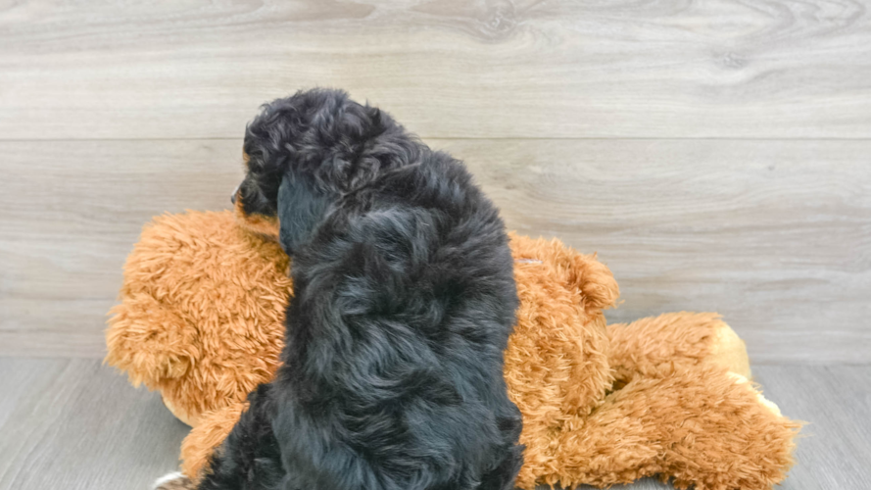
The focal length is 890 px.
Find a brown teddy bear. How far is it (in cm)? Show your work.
Position in the image: (548, 364)
Edge pixels: (121, 300), (798, 427)
Span in pixels = sqrt((798 - 121)**2 + (427 - 300)**2) = 689 px
Physical span ~ 49.0 cm
Depth = focal length * physical span / span in pixels = 890 * 49.0 / 689 = 63.3 cm
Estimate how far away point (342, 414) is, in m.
0.507
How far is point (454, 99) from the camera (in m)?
0.697
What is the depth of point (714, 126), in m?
0.702
